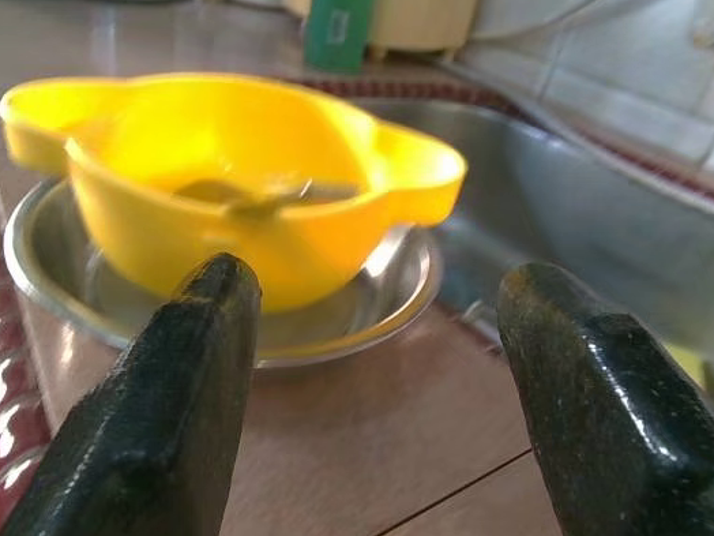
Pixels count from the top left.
* **the bowl at pixel (x=250, y=182) depth estimate (centimeters):** 23.5
* **depth of the point at (x=36, y=412) (centimeters):** 15.1
* **the point at (x=672, y=332) observed depth (centimeters):** 47.8
* **depth at the point at (x=323, y=169) (centimeters):** 23.0
* **the point at (x=47, y=153) distance to camera (centimeters):** 16.0
